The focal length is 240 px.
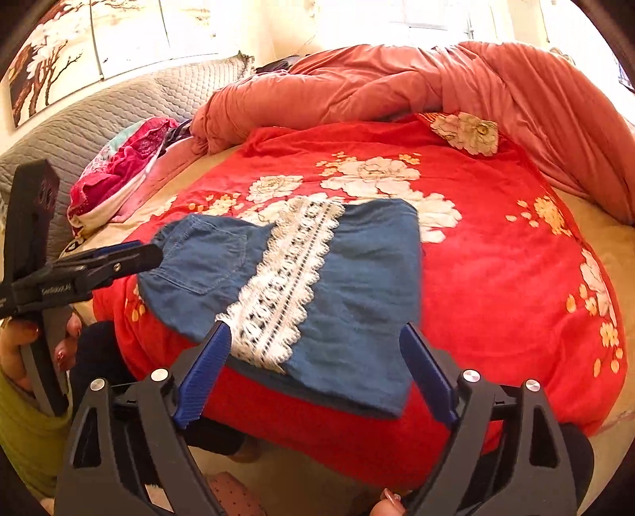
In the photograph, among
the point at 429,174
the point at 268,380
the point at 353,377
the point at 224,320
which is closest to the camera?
the point at 353,377

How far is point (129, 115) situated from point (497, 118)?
149.4cm

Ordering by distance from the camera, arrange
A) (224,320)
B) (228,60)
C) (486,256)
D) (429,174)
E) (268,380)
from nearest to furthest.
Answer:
(268,380), (224,320), (486,256), (429,174), (228,60)

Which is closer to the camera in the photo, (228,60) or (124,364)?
(124,364)

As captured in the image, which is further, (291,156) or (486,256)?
(291,156)

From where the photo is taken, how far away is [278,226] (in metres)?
0.293

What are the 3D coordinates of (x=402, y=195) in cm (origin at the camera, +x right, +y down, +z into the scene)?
(13.0, -9.9, 34.2)

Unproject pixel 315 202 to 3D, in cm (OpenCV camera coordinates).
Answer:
(0.0, -7.1, 29.0)

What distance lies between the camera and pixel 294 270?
0.232 meters

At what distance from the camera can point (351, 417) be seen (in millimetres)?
148

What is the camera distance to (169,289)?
233 millimetres

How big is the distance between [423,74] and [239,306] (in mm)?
633

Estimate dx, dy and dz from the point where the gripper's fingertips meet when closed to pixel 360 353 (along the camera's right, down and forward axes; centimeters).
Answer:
(3.1, 3.0, 3.7)

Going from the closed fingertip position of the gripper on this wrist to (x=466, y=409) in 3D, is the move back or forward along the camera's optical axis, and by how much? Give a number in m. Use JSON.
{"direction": "back", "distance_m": 0.076}

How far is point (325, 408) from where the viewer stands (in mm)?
156

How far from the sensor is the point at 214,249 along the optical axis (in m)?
0.286

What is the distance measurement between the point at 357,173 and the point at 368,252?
248mm

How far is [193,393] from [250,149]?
2.340ft

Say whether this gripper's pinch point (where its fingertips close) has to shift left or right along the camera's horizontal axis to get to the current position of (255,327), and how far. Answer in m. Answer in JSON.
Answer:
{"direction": "left", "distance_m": 0.050}

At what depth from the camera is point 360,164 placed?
17.87 inches

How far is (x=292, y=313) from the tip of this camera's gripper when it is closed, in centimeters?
7.0

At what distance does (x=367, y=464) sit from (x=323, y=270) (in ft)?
0.587

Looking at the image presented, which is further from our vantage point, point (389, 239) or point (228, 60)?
point (228, 60)

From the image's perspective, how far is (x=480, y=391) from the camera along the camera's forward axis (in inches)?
2.26

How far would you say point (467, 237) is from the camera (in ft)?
0.820

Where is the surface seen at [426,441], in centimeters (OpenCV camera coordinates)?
(7.9, 12.8, 12.4)

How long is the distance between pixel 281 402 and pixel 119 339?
26.0cm
